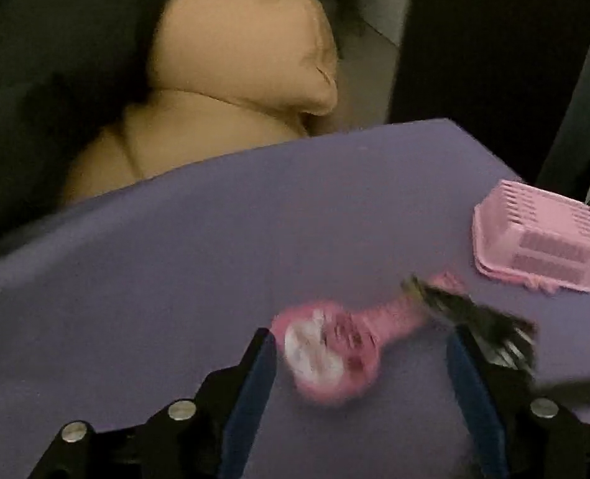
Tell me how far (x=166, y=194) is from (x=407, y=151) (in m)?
0.19

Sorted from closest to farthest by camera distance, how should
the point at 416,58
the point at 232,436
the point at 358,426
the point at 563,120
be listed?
1. the point at 232,436
2. the point at 358,426
3. the point at 563,120
4. the point at 416,58

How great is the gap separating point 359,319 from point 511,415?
0.11 metres

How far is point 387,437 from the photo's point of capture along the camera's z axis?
0.15 meters

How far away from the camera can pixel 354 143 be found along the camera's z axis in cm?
30.2

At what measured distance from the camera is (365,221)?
0.24 meters

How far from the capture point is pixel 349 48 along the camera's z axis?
218.6 cm

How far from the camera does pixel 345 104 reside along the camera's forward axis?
44.6 centimetres

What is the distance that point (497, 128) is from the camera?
0.43m

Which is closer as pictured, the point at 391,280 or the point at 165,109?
the point at 391,280

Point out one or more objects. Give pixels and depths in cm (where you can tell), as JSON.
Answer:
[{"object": "black wrappers", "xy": [479, 323]}, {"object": "tabletop", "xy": [115, 345], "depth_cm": 18.4}]

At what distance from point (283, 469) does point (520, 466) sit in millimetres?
111

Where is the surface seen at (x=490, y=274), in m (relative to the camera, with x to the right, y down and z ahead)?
(0.111, 0.020, 0.197)

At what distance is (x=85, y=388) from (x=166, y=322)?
5.9 cm

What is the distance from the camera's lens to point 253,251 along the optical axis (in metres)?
0.23

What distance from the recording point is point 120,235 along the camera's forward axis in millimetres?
239

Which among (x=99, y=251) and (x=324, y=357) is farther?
(x=99, y=251)

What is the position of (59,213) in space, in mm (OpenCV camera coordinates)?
(-190, -21, 264)
